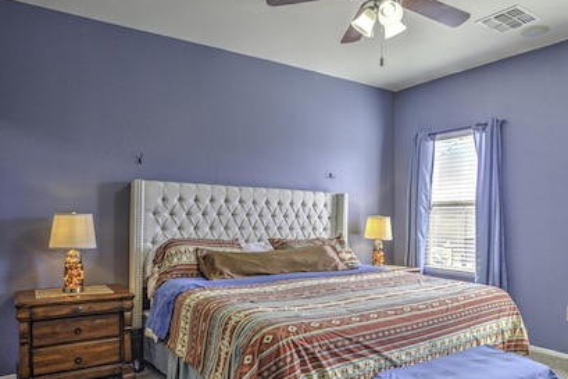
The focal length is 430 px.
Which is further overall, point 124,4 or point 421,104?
point 421,104

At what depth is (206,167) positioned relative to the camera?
427cm

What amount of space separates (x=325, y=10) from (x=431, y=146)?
90.7 inches

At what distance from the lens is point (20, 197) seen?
3.47 meters

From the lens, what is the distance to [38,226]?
3509 mm

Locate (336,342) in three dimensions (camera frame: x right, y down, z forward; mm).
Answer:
(267, 765, 2067)

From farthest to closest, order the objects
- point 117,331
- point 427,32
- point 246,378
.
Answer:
1. point 427,32
2. point 117,331
3. point 246,378

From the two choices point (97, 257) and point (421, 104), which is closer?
point (97, 257)

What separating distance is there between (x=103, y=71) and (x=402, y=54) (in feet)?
9.26

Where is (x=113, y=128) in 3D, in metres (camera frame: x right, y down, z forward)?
(-1.46, -0.51, 3.86)

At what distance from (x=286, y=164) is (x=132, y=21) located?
6.44ft

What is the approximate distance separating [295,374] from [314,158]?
331 centimetres

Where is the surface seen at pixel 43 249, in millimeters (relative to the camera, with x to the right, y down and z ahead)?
(-1893, 485, 3501)

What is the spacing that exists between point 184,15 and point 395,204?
11.1ft

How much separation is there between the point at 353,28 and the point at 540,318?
126 inches

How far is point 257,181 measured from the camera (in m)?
4.54

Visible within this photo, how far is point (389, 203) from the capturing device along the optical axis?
18.3 feet

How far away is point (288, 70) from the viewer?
15.8 ft

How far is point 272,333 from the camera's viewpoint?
196 cm

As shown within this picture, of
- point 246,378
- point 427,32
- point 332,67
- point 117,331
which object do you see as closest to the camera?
point 246,378

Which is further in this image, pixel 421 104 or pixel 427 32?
pixel 421 104

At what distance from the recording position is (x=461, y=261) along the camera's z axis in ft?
15.4

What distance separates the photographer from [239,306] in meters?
2.38
